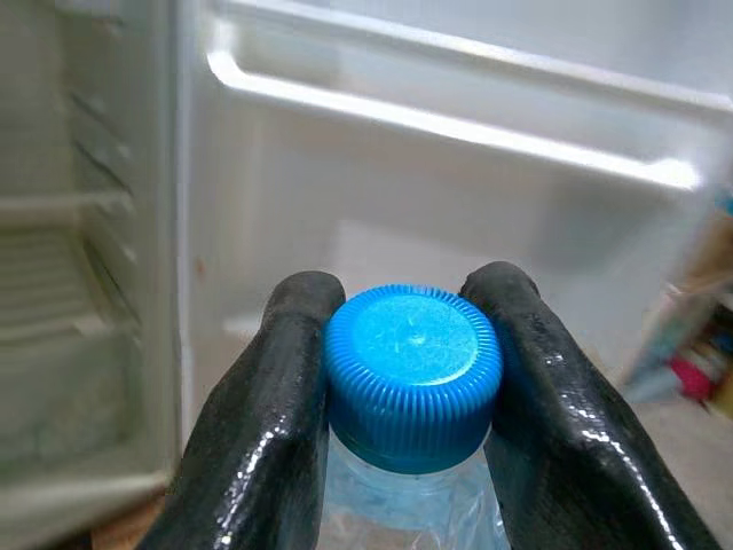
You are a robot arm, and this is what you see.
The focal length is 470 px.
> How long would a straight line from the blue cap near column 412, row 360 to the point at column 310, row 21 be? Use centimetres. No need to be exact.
It comes to 27 cm.
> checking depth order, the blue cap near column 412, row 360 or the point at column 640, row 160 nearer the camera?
The blue cap near column 412, row 360 is nearer.
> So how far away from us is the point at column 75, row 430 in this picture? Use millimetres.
Roughly 630 mm from the viewpoint.
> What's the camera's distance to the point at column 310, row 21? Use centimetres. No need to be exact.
That's 29 cm.
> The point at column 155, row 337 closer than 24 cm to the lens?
No
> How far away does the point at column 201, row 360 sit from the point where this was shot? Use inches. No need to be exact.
Roughly 16 in from the viewpoint.
